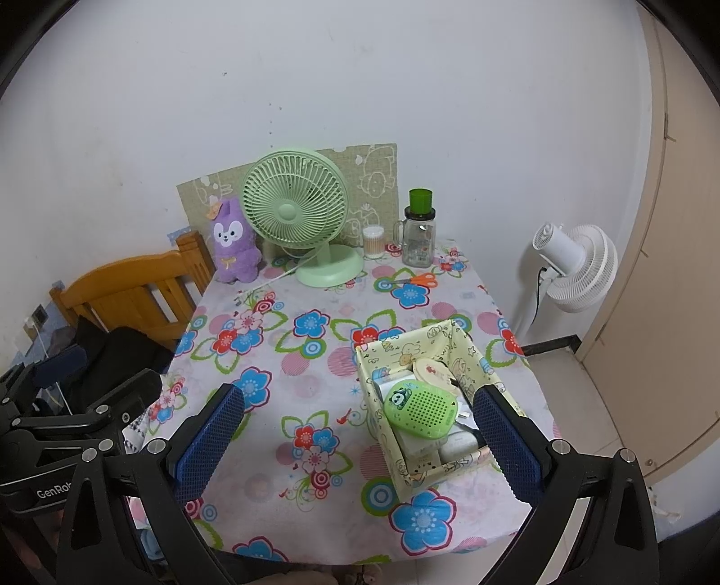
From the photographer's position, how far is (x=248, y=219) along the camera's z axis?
53.2 centimetres

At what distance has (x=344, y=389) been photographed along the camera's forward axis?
1.448 ft

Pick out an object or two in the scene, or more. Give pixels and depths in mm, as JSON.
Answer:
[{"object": "yellow patterned fabric box", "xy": [455, 347], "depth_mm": 387}, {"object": "green perforated case", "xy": [421, 408], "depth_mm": 328}, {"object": "round cream compact", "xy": [434, 372], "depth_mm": 394}, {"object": "purple plush", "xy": [234, 243], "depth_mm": 644}, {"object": "cotton swab jar", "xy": [374, 241], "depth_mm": 694}, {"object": "green lid", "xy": [420, 201], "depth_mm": 572}]

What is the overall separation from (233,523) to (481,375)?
0.406 meters

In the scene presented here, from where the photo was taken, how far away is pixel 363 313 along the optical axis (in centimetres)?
57.4

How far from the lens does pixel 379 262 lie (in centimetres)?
70.9

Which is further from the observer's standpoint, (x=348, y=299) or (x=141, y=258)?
(x=141, y=258)

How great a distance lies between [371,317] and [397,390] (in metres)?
0.231

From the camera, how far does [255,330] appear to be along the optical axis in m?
0.565

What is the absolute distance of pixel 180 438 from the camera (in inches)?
2.83

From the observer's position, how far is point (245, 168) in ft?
1.999

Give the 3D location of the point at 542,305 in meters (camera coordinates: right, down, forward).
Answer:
(0.825, -0.010, 1.043)

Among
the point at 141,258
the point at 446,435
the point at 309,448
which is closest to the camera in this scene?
the point at 446,435

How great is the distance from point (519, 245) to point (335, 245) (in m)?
0.618

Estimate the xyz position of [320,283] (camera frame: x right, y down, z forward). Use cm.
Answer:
(-8.9, -5.8, 65.7)

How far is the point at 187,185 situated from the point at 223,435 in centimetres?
77.2

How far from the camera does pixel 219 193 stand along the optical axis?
643 mm

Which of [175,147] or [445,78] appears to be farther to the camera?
[175,147]
